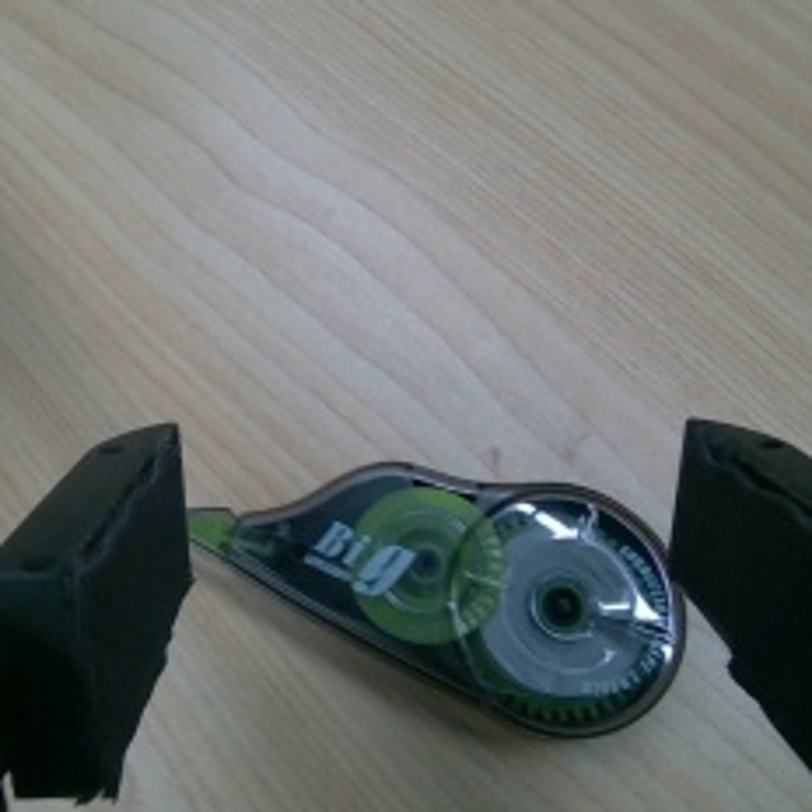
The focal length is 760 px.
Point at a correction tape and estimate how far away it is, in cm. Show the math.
Pixel: (467, 603)
Endpoints: (397, 660), (490, 483)
Apparent span = √((490 - 397)² + (660 - 483)²) = 200 px
True span ≈ 3.9 cm
Distance from the camera = focal length · true span / apparent span = 760 · 3.9 / 200 = 14.8 cm
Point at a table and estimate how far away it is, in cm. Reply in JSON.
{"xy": [502, 208], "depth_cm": 19.8}
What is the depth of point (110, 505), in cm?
7.7
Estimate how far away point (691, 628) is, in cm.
16.0
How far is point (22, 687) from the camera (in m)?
0.07
